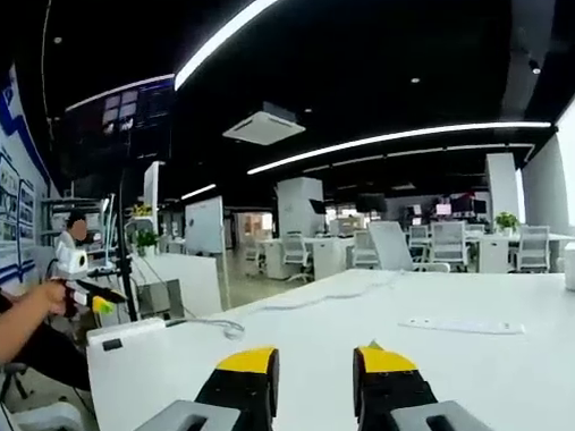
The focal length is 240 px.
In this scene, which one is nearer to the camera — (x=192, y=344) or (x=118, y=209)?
(x=192, y=344)

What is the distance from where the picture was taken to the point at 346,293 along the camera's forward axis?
0.756 m

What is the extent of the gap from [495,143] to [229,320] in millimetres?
5660

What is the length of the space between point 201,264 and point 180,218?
3452 millimetres

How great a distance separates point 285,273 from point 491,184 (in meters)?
4.839

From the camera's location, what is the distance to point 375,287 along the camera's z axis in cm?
79.1

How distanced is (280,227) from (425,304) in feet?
15.830

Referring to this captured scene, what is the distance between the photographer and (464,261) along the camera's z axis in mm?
2242

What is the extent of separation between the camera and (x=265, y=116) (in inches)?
118.07

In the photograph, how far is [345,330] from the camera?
0.465m

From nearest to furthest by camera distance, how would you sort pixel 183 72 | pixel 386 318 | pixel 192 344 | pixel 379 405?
pixel 379 405
pixel 192 344
pixel 386 318
pixel 183 72

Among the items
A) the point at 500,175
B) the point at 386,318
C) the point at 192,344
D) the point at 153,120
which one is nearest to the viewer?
the point at 192,344

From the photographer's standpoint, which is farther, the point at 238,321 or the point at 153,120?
the point at 153,120

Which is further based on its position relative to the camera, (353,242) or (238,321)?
(353,242)

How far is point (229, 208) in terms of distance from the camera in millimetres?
5073

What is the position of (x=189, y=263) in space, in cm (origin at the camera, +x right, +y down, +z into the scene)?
(-84.9, 39.3, 191.3)

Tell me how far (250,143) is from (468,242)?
4.123 metres

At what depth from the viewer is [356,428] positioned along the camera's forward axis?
17.7 centimetres

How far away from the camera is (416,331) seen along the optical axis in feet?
1.312

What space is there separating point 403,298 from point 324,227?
4.630 meters

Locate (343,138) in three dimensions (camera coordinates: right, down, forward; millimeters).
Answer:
(1020, -1476, 4308)

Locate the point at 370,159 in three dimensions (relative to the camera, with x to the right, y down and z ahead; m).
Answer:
(1.833, -1.304, 5.081)

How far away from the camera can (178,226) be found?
501.4cm
